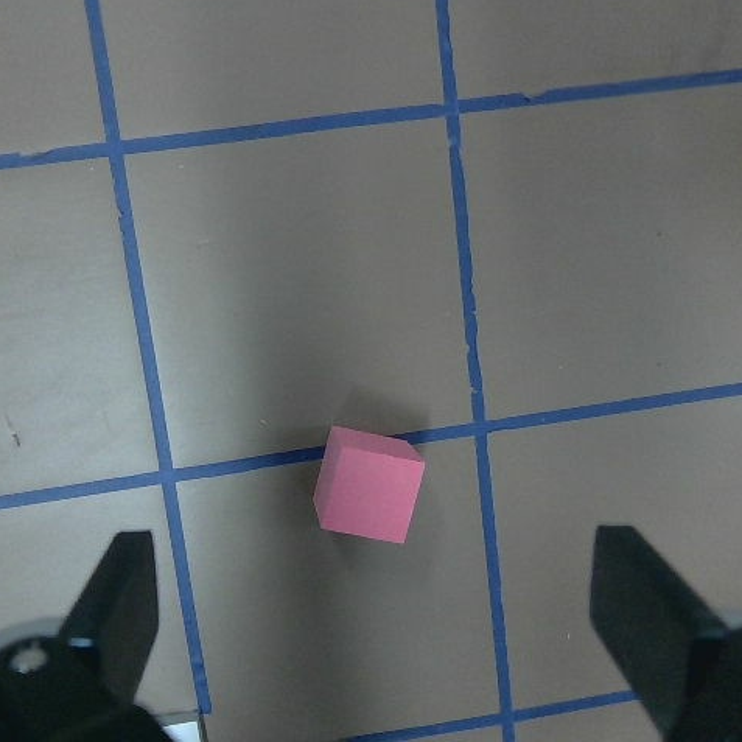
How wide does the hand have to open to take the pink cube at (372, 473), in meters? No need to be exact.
About 0.07 meters.
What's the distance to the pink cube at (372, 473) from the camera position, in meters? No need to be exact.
About 0.48 meters.
